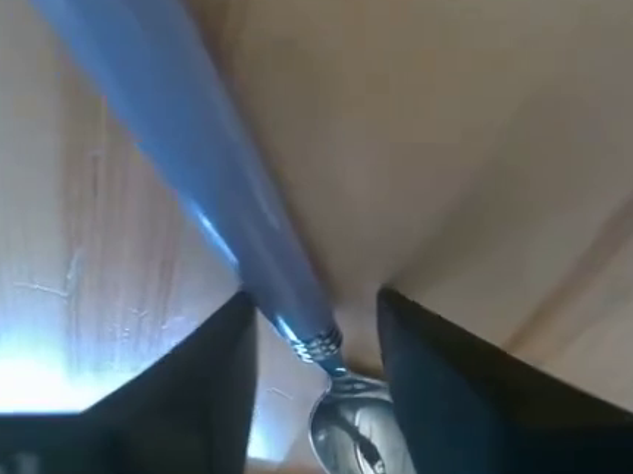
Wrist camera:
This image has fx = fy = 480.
1. In the wrist view, how should the gripper be shifted to sit in line with the spoon at 185,170?
Correction is 24 mm to the left and 40 mm up.
